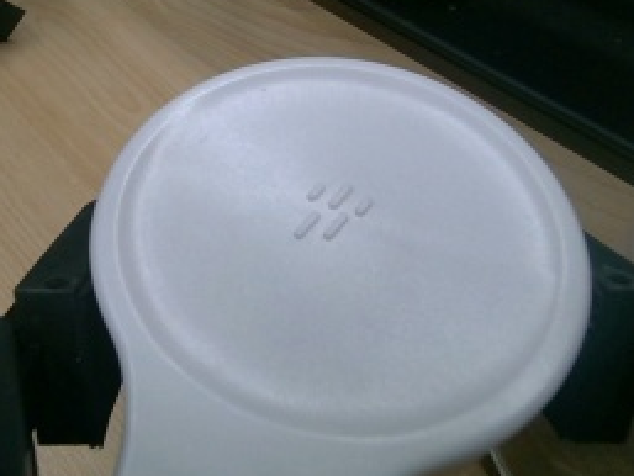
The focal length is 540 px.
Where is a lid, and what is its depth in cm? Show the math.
Location: (341, 277)
Edges: (94, 268), (585, 268)
Apparent size = 585 − 94 = 491 px
Actual size ≈ 5.2 cm
Distance from the camera = focal length × actual size ÷ apparent size = 540 × 5.2 ÷ 491 = 5.7 cm
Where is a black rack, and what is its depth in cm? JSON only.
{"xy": [600, 30], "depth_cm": 28.4}
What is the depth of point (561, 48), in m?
0.274
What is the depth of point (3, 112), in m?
0.262
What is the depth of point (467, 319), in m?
0.053
